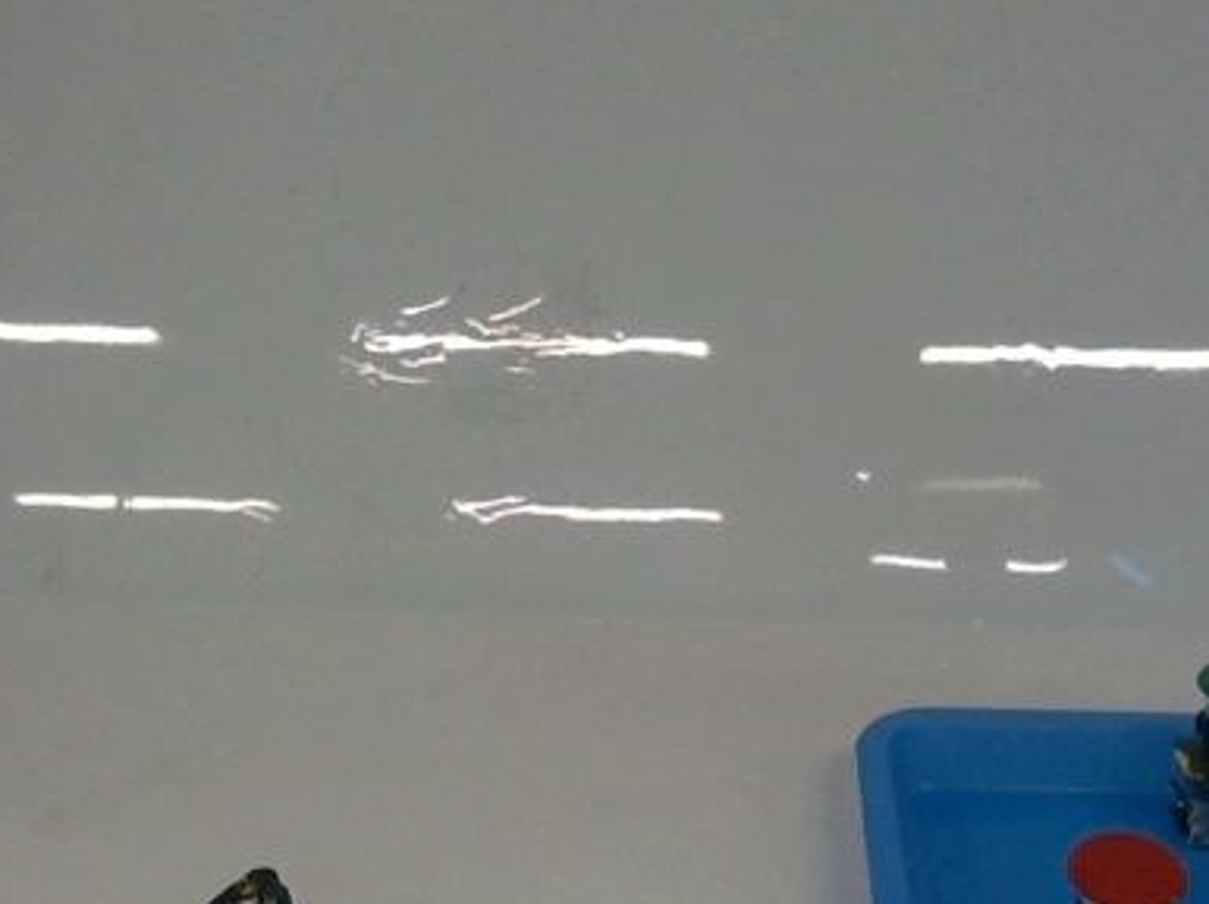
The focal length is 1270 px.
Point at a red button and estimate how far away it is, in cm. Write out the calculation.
Position in the image: (1125, 874)
Edges: (1069, 875), (1188, 875)
Size in the image = 1188 − 1069 = 119 px
Real size ≈ 3.8 cm
Distance from the camera = focal length × real size ÷ size in the image = 1270 × 3.8 ÷ 119 = 40.6 cm
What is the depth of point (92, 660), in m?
0.682
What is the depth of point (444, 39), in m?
0.690
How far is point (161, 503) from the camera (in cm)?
73.3
